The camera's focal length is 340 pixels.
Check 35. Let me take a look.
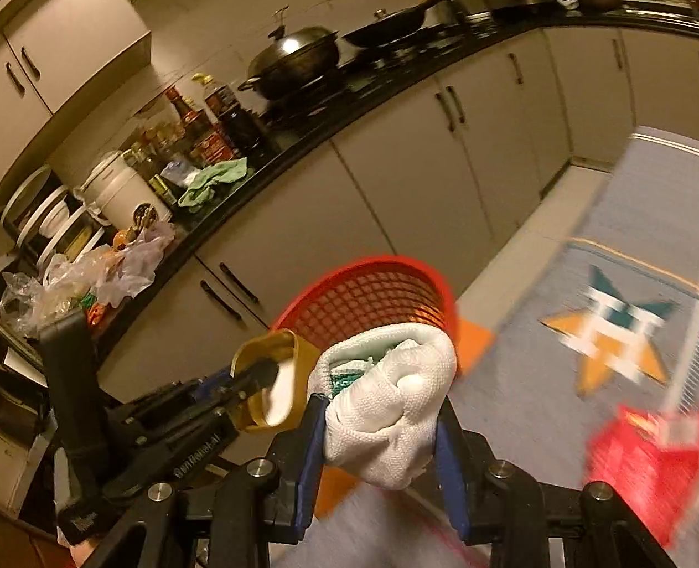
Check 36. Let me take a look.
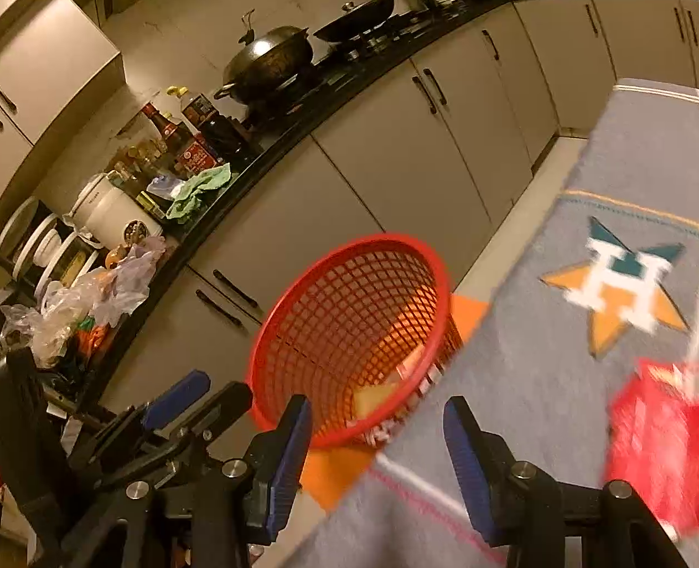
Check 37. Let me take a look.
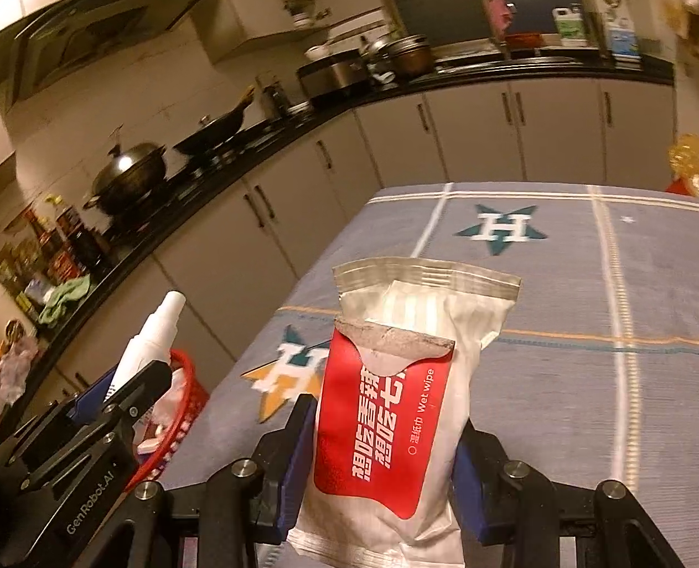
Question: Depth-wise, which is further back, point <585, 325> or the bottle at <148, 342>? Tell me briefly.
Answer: It would be point <585, 325>.

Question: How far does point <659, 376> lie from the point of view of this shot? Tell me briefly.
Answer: It's roughly 6.2 inches from the lens.

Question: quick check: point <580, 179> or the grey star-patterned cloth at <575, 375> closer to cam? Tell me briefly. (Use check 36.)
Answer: The grey star-patterned cloth at <575, 375> is closer.

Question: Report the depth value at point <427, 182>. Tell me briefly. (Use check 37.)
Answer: Close to 61.6 inches.

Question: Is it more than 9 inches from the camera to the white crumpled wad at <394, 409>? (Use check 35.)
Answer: no

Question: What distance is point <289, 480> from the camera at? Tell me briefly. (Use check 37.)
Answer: It's roughly 2.8 inches from the lens.

